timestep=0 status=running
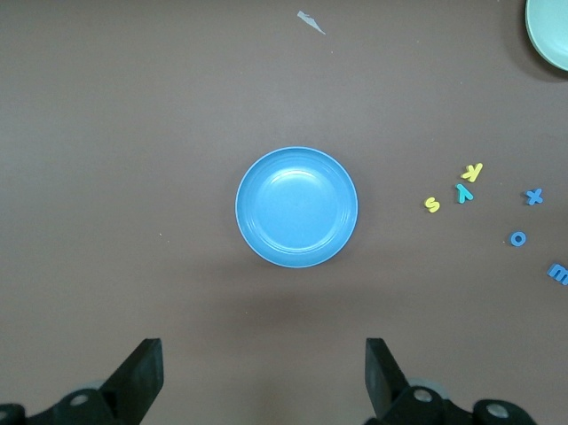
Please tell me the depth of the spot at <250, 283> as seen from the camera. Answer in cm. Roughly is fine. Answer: 59cm.
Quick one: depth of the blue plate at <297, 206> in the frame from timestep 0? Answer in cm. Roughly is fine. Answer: 57cm from the camera.
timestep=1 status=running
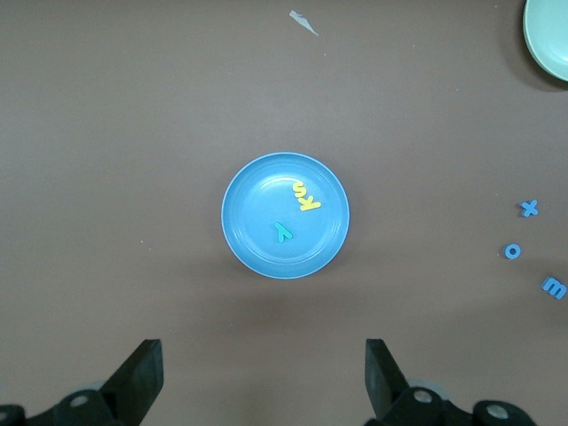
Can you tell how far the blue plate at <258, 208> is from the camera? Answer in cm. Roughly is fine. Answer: 54cm.
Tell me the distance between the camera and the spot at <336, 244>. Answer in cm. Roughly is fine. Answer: That's 54cm.
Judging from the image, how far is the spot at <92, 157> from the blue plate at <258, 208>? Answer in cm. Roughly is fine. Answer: About 28cm, straight-line.
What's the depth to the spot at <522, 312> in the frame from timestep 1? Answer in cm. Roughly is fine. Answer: The spot at <522, 312> in the frame from timestep 1 sits about 57cm away.
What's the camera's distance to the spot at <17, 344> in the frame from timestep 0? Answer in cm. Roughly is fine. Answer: Close to 62cm.
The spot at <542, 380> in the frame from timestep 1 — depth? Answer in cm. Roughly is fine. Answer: Depth: 58cm.
